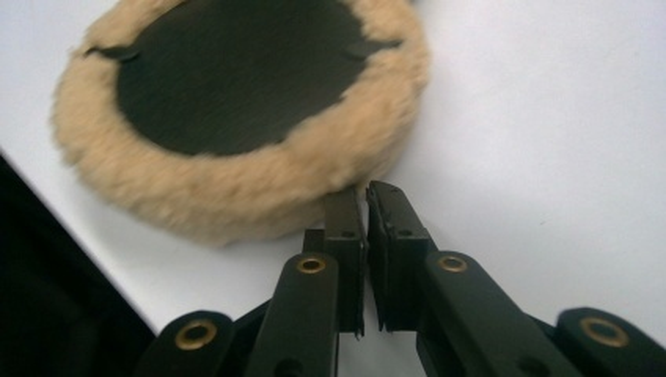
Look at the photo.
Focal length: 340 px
| deeper object, point (294, 347) vs point (494, 46) | point (494, 46) |
| farther from camera (point (559, 43) vs point (112, 267)) | point (559, 43) |
| depth of point (503, 99) | 13.9 cm |
| camera range to point (561, 32) | 15.5 cm |
| point (391, 310) distance from lens | 7.4 cm |
